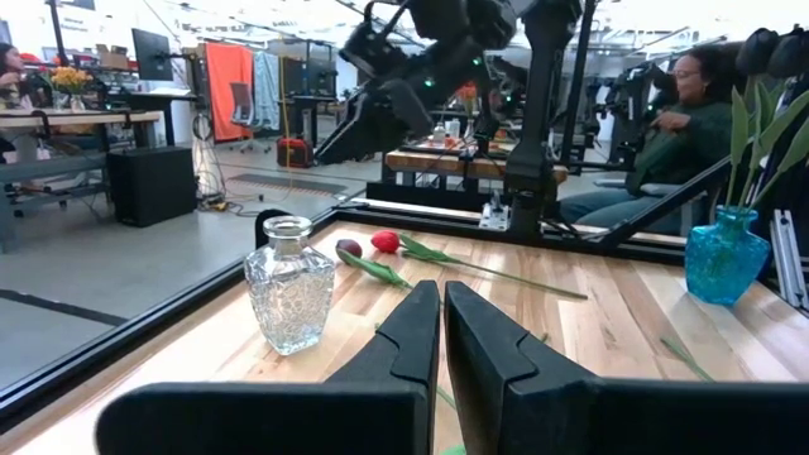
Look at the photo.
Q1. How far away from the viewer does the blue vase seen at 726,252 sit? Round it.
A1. About 52 cm.

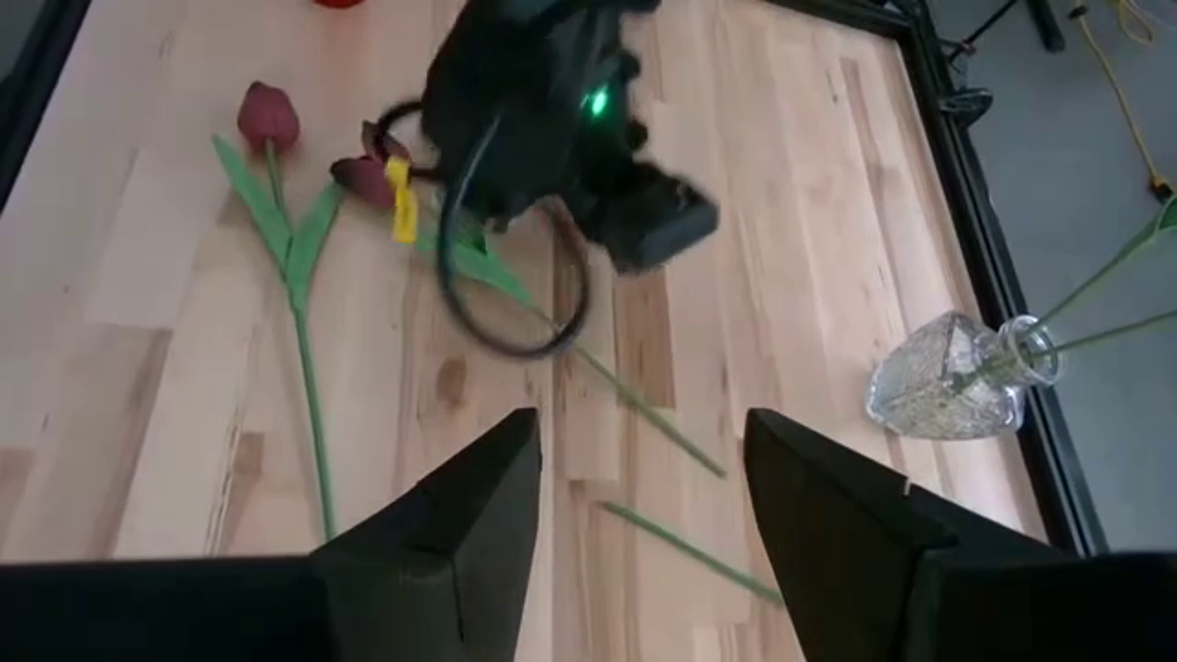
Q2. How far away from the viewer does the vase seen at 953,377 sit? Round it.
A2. About 39 cm.

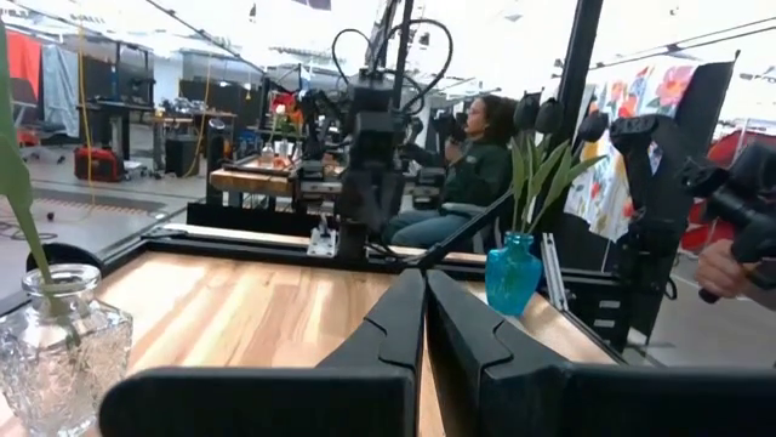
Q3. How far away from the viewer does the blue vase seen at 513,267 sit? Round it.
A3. About 61 cm.

